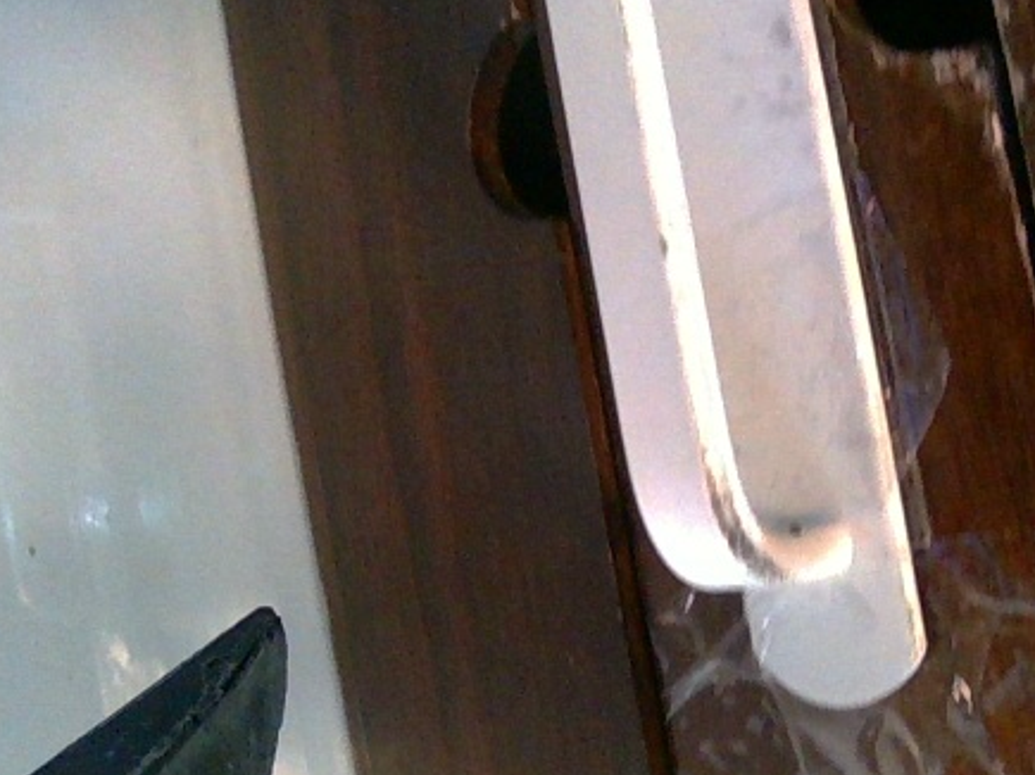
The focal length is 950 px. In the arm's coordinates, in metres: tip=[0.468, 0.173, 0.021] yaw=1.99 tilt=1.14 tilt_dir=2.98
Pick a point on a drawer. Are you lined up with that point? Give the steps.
Drawer: pixel (952, 291)
Going straight down, the gripper lands at: (16, 707)
Offset right in the image ≈ 0.036 m
Offset up in the image ≈ 0.052 m
Image right, in the arm's axes = (cos(yaw), sin(yaw)) = (cos(1.99), sin(1.99)) = (-0.407, 0.913)
Image up, in the arm's axes = (-sin(yaw), cos(yaw)) = (-0.913, -0.407)
Move = offset right × image right + offset up × image up = 0.036 × (-0.407, 0.913) + 0.052 × (-0.913, -0.407) = (-0.062, 0.012) m
New position = tip + move = (0.468, 0.173) + (-0.062, 0.012) = (0.406, 0.185) m
Length of the move = √((-0.062)² + 0.012²) = 0.063 m
Lined up (within 0.02 m)? 0.063 ≥ 0.02, so no
